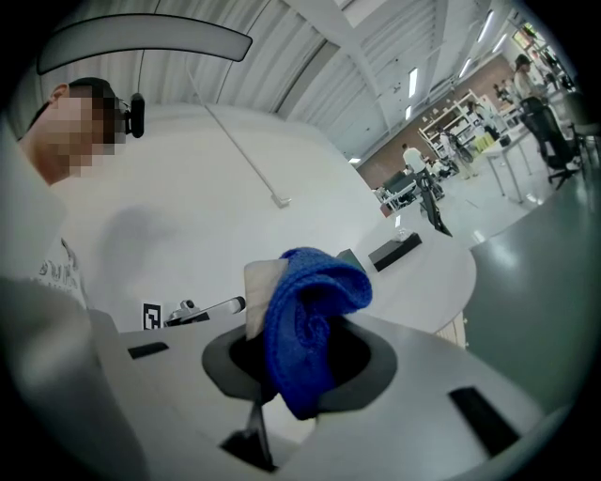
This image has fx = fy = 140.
What distance separates the spot at x=235, y=293 from the camera in meters?

0.471

Range to the spot at x=193, y=257 in meters?

0.434

Quick one: the spot at x=217, y=260 or the spot at x=369, y=209, which is farther out from the camera?

spot at x=369, y=209

Let me know the depth of the spot at x=238, y=155. (in meters)

0.791

Which of these is closer to the viewer: the spot at x=193, y=205 or the spot at x=307, y=244?

spot at x=193, y=205

Checking: how far is the spot at x=238, y=155 from the spot at x=217, y=260 in meters?

0.690

